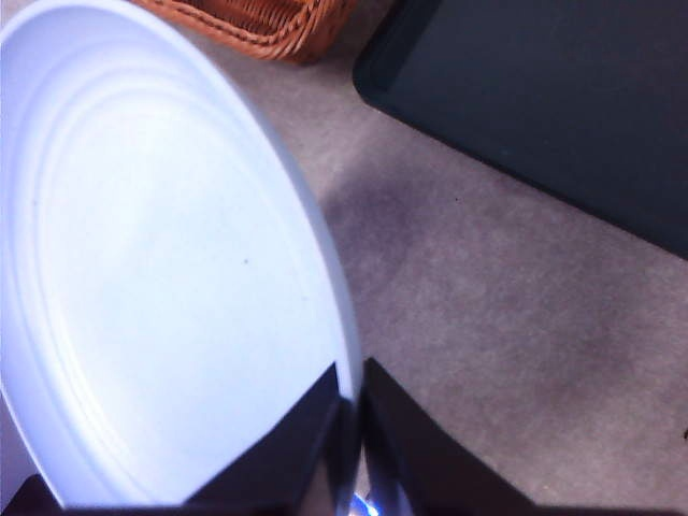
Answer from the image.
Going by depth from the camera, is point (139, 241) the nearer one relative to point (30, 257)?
Yep
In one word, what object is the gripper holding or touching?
Plate
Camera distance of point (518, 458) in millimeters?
250 millimeters
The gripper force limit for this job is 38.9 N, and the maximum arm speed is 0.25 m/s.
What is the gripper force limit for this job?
The gripper force limit for this job is 38.9 N.
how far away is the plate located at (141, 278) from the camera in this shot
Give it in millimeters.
178 millimeters
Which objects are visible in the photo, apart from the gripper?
A plate, a basket and a dark tray-like object
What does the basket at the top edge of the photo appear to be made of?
Woven wicker or a wicker-like material
